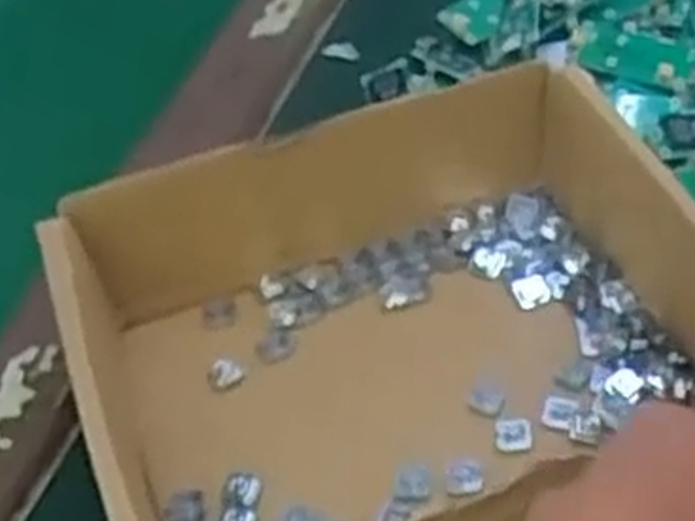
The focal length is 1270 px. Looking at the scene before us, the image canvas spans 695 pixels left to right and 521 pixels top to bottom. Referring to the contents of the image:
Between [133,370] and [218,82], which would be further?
[218,82]

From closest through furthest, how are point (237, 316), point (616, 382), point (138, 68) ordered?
point (616, 382) → point (237, 316) → point (138, 68)

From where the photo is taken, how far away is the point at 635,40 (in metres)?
0.459

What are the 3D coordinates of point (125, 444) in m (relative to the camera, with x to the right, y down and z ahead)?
(-0.061, 0.050, 0.374)

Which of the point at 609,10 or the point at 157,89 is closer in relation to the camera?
the point at 609,10

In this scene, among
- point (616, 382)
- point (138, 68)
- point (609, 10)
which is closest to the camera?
point (616, 382)

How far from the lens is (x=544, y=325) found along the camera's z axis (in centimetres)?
38.7

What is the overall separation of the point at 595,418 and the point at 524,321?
0.043 meters

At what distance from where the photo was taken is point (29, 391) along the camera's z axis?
0.397 meters

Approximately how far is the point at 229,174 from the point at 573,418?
4.83 inches

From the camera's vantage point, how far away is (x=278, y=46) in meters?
0.502

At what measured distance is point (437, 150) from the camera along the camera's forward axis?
0.407m

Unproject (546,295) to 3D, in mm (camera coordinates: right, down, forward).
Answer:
(61, 11, 391)

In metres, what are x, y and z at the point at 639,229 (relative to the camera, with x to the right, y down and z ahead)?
(0.087, -0.009, 0.373)

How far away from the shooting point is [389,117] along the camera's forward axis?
15.54 inches

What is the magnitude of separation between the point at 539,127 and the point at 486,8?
0.098 meters

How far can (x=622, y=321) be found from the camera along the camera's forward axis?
1.239 feet

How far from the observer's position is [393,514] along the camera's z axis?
351 millimetres

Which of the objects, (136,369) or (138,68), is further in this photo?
(138,68)

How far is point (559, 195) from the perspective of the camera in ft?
1.350

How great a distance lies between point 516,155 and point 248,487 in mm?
136

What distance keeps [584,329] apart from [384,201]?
0.079m

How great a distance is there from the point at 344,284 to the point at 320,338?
2.2 cm
